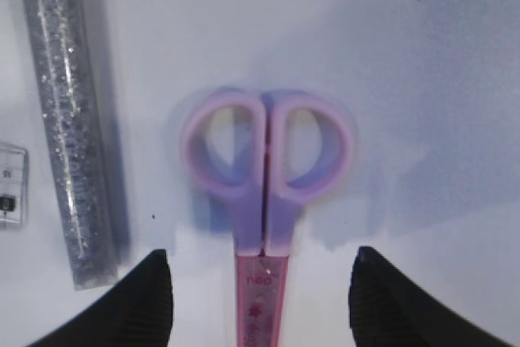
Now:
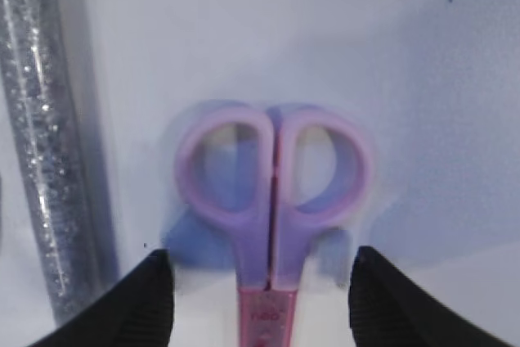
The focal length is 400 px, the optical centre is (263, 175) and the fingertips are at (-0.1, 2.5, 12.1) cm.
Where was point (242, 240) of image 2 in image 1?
[239, 211]
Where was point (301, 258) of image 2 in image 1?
[291, 227]
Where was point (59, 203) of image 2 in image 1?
[80, 174]
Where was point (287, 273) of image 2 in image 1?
[279, 242]
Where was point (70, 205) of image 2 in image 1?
[90, 176]
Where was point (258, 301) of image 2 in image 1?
[253, 266]
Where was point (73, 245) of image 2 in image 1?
[91, 213]
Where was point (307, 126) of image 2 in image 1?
[295, 109]
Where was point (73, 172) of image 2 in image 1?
[93, 148]
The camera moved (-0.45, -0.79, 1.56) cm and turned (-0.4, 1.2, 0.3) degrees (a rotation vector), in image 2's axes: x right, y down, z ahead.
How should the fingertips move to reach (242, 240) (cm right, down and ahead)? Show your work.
Same point in image 1: (239, 211)
Lens distortion: small
Without the rotation = (239, 211) rotated by (0.4, -1.2, -0.3) degrees = (231, 208)
Disparity in y = 208 - 240 = -32 px
Pixels from centre = 208 - 175 = 33 px
Depth = (focal length · move down - pixels from centre · move ahead) / disparity = (400 · (-0.79) - 33 · 1.56) / (-32) = (-316 - 51.48) / (-32) = -367.48 / (-32) = 11.5 cm
Right of the camera = (x - centre x) · depth / focal length = (242 - 263) · 11.5 / 400 = -0.6 cm
Down from the camera = (y - centre y) · depth / focal length = (240 - 175) · 11.5 / 400 = 1.9 cm
Offset = (right, down, depth) - fingertips = (-0.6, 1.9, 11.5) - (-0.1, 2.5, 12.1) = (-0.5, -0.6, -0.6) cm
Would closing now pinch that exact spot? yes
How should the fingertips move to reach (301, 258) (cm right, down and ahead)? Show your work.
Same point in image 1: (291, 227)
Lens distortion: small
Without the rotation = (291, 227) rotated by (0.4, -1.2, -0.3) degrees = (283, 224)
Disparity in y = 224 - 258 = -34 px
Pixels from centre = 224 - 175 = 49 px
Depth = (focal length · move down - pixels from centre · move ahead) / disparity = (400 · (-0.79) - 49 · 1.56) / (-34) = (-316 - 76.44) / (-34) = -392.44 / (-34) = 11.5 cm
Right of the camera = (x - centre x) · depth / focal length = (301 - 263) · 11.5 / 400 = 1.1 cm
Down from the camera = (y - centre y) · depth / focal length = (258 - 175) · 11.5 / 400 = 2.4 cm
Offset = (right, down, depth) - fingertips = (1.1, 2.4, 11.5) - (-0.1, 2.5, 12.1) = (1.2, -0.1, -0.6) cm
Would closing now pinch that exact spot? yes
